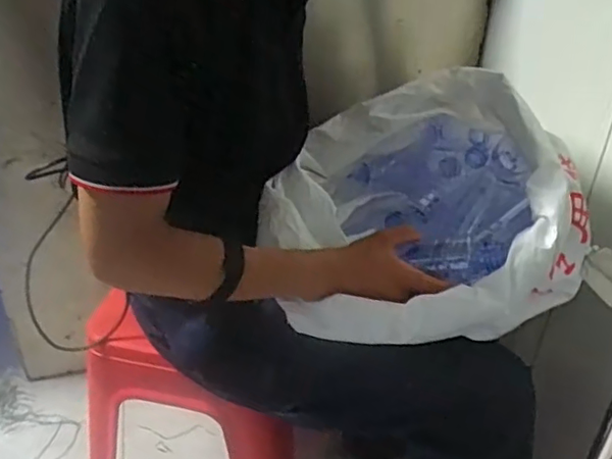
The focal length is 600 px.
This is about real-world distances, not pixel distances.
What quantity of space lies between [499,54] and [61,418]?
3.975 ft

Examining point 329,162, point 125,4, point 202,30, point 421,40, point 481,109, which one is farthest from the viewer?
point 421,40

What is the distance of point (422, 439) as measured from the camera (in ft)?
2.96

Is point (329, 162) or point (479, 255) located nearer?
point (479, 255)

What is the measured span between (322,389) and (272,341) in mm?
118

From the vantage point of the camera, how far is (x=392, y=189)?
919 millimetres

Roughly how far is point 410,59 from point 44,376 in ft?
3.67

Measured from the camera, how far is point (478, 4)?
120.5 cm

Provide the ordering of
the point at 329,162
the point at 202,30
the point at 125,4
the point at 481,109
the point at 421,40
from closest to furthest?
the point at 125,4
the point at 202,30
the point at 481,109
the point at 329,162
the point at 421,40

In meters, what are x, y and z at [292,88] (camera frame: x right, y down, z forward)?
(-0.017, -0.177, 0.746)

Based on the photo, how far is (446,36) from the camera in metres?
1.23

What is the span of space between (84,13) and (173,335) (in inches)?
16.88

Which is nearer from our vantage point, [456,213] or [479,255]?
[479,255]

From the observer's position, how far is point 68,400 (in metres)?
1.37

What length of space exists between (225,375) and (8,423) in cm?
70.6

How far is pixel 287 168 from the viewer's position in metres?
0.78

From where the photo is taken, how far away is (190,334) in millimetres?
779

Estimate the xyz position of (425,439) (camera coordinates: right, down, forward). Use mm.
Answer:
(181, 316, 896)

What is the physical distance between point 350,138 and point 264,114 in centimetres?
24.4

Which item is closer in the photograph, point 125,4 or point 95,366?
point 125,4

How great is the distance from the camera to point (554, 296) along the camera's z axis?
29.06 inches

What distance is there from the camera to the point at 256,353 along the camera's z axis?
845mm

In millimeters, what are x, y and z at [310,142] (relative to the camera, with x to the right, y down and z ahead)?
(7, -133, 905)
